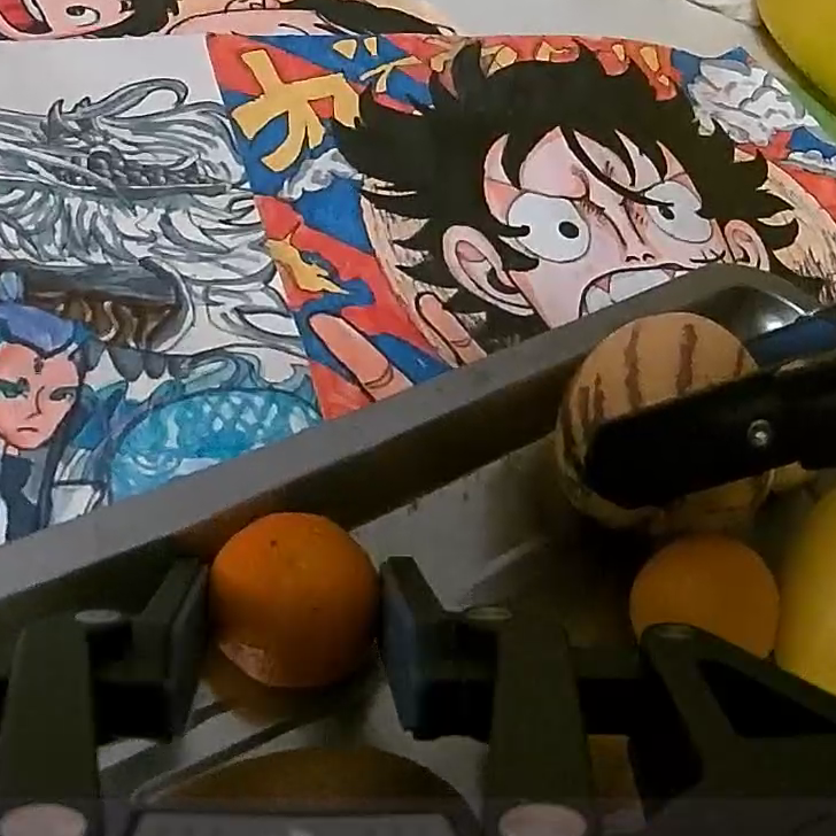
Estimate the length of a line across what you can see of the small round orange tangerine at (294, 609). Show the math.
Physical size ≈ 3.2 cm
Edge pixels: (294, 512), (294, 687)
Apparent size = 687 - 512 = 175 px
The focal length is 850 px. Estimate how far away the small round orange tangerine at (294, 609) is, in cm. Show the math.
Distance from the camera = focal length · physical size / apparent size = 850 · 3.2 / 175 = 15.5 cm
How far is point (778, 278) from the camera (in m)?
0.25
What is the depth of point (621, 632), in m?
0.18
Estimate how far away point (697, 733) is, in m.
0.07
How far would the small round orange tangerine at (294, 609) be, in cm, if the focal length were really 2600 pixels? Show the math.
Distance from the camera = focal length · physical size / apparent size = 2600 · 3.2 / 175 = 47.5 cm
